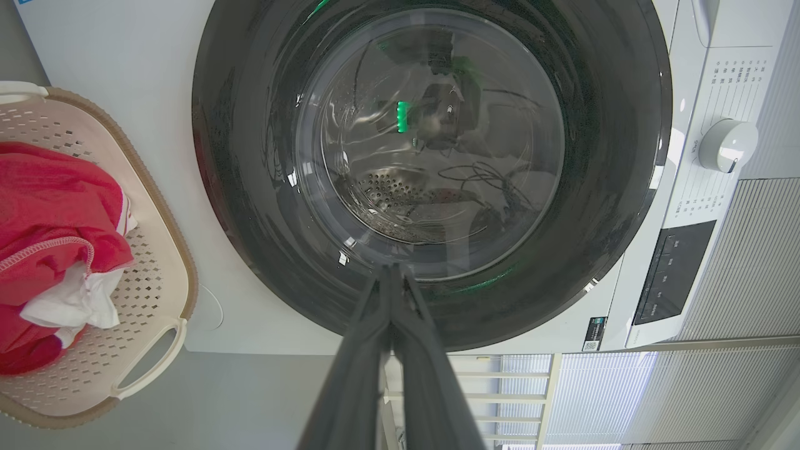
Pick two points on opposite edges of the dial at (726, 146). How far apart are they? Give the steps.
Actual size ≈ 5.0 cm
Edges: (721, 171), (733, 119)
Size in pixels = √((733 − 721)² + (171 − 119)²) = 53 px
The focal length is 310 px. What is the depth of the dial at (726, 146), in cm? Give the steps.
Distance from the camera = focal length × actual size ÷ size in pixels = 310 × 5.0 ÷ 53 = 29.2 cm
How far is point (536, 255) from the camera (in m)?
0.339
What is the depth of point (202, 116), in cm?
29.0
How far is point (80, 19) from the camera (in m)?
0.283
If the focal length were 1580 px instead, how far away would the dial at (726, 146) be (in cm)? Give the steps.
Distance from the camera = focal length × actual size ÷ size in pixels = 1580 × 5.0 ÷ 53 = 149.1 cm
